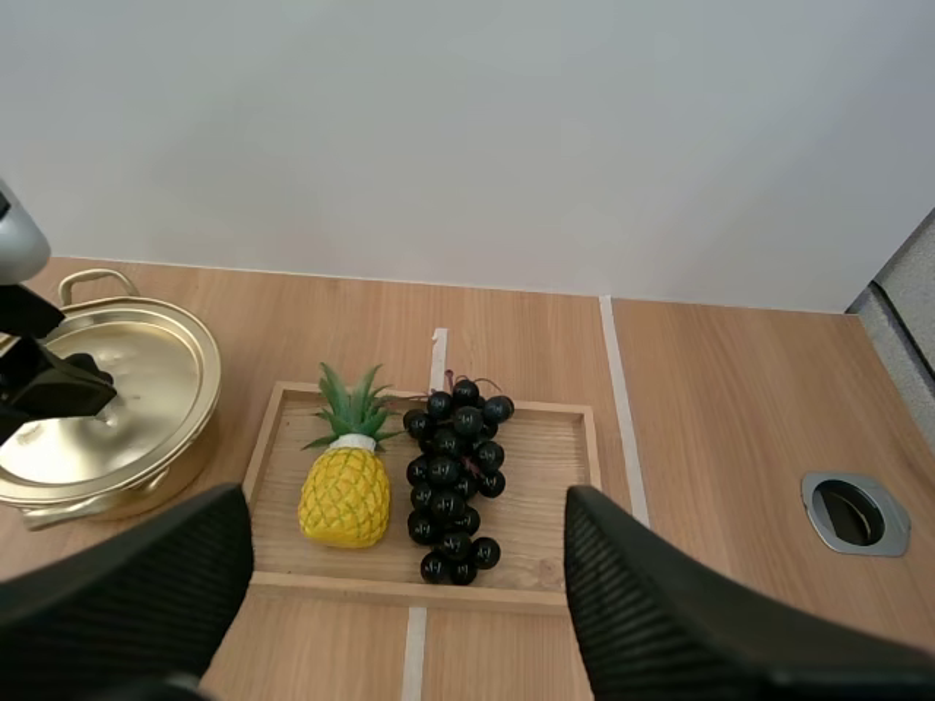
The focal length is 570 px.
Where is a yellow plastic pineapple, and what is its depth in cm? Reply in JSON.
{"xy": [345, 489], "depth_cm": 36.2}
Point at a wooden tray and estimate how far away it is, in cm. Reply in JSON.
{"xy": [550, 444], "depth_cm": 45.9}
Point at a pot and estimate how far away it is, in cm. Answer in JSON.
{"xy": [105, 466], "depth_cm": 34.7}
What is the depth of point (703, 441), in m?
0.480
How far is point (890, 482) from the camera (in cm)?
46.7
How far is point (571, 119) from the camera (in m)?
0.431
